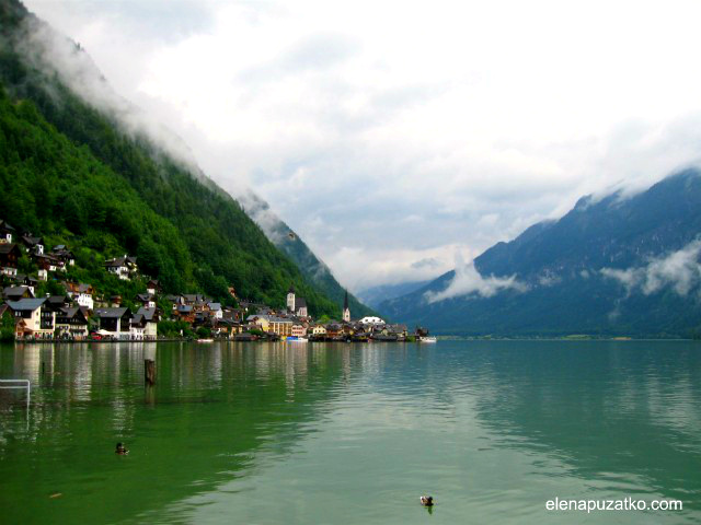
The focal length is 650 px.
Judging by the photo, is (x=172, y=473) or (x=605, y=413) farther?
(x=605, y=413)

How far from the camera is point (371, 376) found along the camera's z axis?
3110 inches

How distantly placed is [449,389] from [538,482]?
3675 centimetres

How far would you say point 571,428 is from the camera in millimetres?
39781

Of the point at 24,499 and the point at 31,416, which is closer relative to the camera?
the point at 24,499

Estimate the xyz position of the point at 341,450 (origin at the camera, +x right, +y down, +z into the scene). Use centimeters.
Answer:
(-46, 920, 3206)

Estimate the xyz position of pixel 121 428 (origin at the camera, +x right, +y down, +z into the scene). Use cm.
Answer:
(-1249, 903, 3566)

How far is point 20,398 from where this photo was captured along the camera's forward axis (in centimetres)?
4562

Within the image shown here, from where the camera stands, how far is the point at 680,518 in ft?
72.7

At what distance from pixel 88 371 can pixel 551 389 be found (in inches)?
1960

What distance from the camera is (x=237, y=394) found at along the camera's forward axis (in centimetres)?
5366

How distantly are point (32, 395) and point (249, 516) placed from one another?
33285 millimetres

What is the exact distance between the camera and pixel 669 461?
30.7 metres

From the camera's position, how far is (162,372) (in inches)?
2913

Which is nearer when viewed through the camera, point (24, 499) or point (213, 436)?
point (24, 499)

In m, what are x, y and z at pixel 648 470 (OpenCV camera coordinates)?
(13.13, 9.18, 28.81)

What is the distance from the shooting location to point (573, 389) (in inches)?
2542

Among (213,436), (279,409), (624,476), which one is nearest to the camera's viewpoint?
(624,476)

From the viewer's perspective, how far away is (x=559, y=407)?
49781 millimetres

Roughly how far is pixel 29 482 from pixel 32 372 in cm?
4705

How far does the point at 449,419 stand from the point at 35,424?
24.6 m

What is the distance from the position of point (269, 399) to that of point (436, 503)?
29.1 metres

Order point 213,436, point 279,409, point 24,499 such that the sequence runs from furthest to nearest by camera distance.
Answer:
1. point 279,409
2. point 213,436
3. point 24,499
